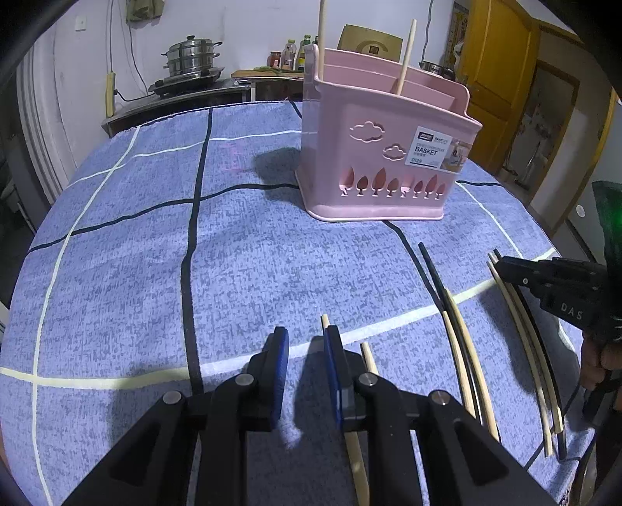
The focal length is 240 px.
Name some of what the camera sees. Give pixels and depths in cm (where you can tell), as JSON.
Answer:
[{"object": "wooden chopstick", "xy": [324, 322]}, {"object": "pink utensil basket", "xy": [388, 164], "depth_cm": 16.3}]

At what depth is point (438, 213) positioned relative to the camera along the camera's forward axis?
0.692ft

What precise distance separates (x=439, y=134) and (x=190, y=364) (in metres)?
0.23

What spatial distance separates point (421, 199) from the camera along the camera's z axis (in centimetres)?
19.6

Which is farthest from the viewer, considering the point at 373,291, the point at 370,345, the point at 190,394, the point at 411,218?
the point at 411,218

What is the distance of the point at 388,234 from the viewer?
0.615ft

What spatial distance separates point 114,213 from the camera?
0.18m

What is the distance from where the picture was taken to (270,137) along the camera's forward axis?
0.30 m

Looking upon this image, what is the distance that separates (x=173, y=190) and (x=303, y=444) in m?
0.24

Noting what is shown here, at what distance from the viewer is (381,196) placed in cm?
18.8

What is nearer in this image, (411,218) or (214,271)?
(214,271)

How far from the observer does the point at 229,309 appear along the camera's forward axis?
0.13 meters

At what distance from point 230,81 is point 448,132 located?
114.1 cm

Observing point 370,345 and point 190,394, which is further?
point 370,345

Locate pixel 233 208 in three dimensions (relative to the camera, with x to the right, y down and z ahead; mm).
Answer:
(-63, -54, 190)

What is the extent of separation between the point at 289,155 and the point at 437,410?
0.28 m

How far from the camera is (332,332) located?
4.41 inches

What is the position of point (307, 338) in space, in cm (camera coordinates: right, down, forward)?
(0.0, 3.6, 12.9)
